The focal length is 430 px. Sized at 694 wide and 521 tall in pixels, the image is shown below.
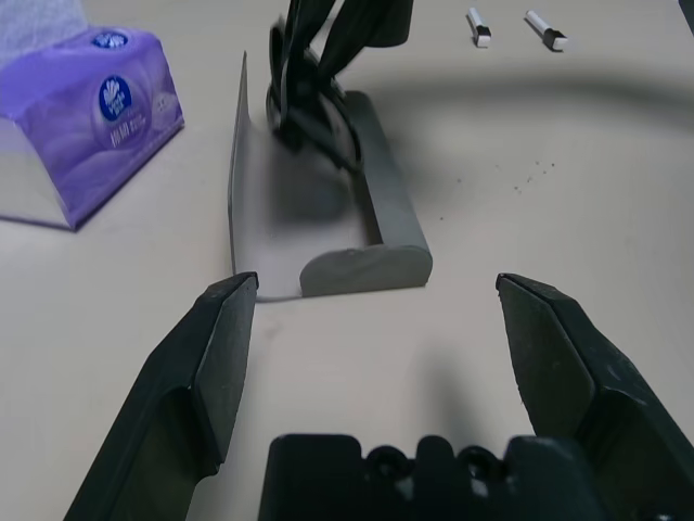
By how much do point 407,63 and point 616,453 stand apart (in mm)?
374

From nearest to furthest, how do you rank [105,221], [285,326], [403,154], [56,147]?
[285,326]
[56,147]
[105,221]
[403,154]

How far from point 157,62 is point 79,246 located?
0.13 metres

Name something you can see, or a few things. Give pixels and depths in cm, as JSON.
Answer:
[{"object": "open case", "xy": [363, 255], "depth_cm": 17.7}]

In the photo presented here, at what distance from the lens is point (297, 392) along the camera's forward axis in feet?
0.51

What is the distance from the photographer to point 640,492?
0.07 meters

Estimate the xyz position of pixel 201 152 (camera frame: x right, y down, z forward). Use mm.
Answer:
(-97, -69, 276)

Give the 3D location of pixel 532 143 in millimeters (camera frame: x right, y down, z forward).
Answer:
(121, -76, 280)

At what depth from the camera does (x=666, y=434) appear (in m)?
0.07

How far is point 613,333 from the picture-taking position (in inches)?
6.71

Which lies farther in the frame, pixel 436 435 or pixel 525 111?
pixel 525 111

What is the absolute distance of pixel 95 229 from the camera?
222 millimetres

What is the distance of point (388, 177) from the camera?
0.21 meters

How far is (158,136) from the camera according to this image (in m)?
0.27

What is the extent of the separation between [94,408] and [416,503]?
0.463ft

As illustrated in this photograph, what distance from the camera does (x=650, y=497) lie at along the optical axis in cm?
6.8

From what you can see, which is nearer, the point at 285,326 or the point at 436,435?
the point at 436,435

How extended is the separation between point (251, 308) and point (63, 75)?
0.593 ft
